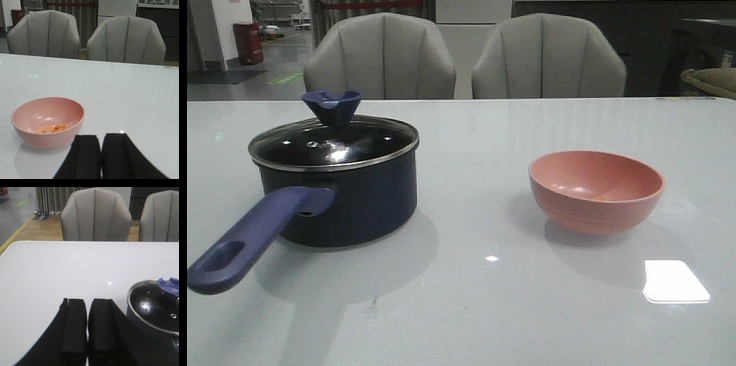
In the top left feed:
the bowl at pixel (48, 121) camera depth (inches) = 16.9
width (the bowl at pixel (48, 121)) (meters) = 0.121
